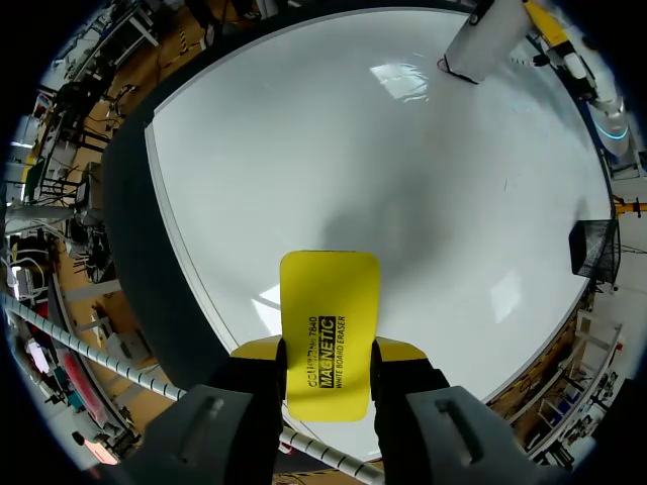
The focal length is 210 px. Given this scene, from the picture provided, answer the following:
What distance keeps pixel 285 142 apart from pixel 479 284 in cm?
23.1

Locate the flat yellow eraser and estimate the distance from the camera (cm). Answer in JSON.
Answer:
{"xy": [329, 314], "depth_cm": 9.8}

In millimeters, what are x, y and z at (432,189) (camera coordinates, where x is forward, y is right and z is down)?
(170, 93, -52)

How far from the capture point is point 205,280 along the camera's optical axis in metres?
0.182

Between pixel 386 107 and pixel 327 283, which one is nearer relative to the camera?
pixel 327 283

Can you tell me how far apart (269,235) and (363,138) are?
119 mm

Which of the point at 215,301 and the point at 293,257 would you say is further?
the point at 215,301

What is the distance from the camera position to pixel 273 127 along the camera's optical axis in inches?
6.80

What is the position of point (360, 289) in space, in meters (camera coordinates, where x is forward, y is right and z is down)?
(0.099, 0.015, 0.020)

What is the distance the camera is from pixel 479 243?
0.560 feet

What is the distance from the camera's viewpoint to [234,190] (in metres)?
0.177

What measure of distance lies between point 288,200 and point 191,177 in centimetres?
11.2

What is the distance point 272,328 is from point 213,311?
6.4cm

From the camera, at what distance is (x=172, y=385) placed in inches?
7.83

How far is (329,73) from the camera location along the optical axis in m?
0.167

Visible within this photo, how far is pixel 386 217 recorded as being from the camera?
0.568 feet

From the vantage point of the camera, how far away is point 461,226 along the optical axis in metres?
0.171
